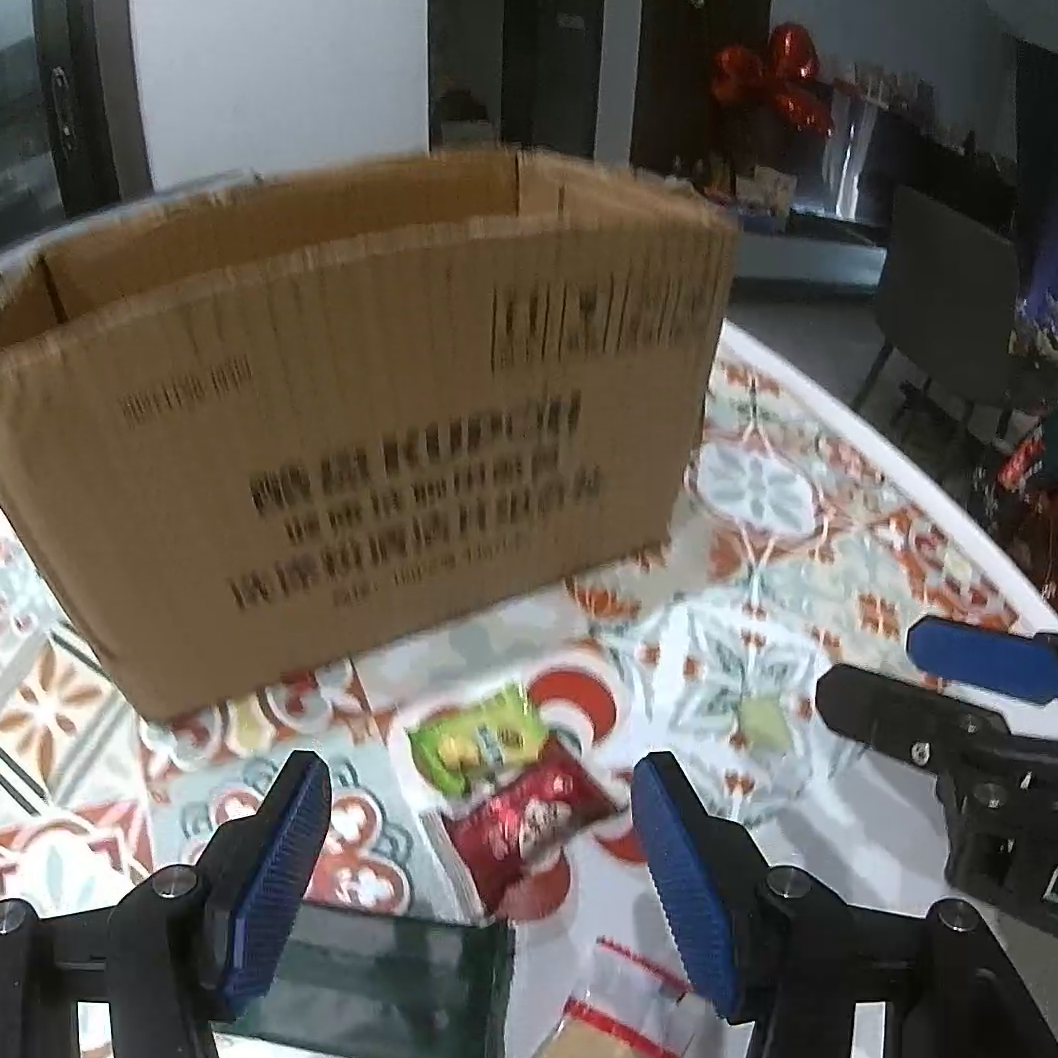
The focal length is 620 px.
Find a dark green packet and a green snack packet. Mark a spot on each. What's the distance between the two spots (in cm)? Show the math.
Dark green packet: pixel (379, 990), depth: about 14.9 cm
Green snack packet: pixel (501, 732), depth: about 20.5 cm
Difference across the image: about 7.6 cm
Depth difference = 20.5 - 14.9 = 5.6 cm
Distance = sqrt(difference across the image^2 + depth difference^2) = sqrt(7.6^2 + 5.6^2) = 9.4 cm
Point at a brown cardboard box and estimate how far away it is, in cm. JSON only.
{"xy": [274, 430], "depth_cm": 14.5}
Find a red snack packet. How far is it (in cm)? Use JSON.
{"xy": [518, 823], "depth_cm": 17.5}
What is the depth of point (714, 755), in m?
0.21
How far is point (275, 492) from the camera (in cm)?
15.9
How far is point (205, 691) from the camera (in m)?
0.21
